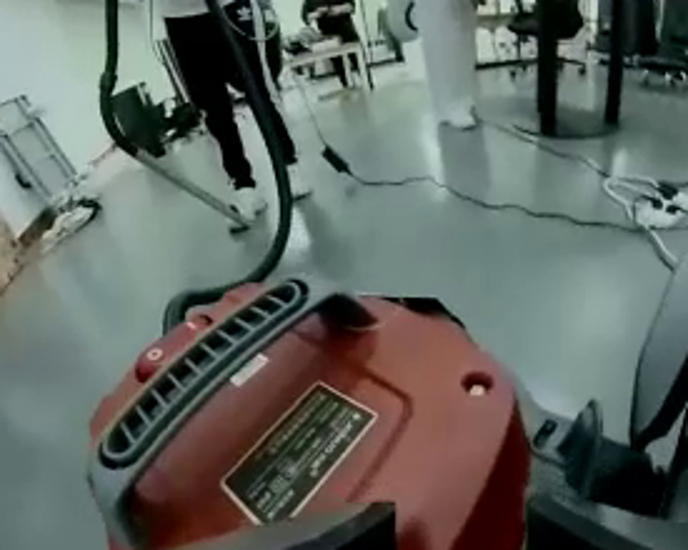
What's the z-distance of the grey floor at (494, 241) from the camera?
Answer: 97.9 cm
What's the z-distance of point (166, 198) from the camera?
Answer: 229.6 cm
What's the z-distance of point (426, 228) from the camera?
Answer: 113.7 cm
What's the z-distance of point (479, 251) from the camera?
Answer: 96.4 cm
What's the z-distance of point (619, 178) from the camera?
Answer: 108.3 cm
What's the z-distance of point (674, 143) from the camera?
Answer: 122.2 cm
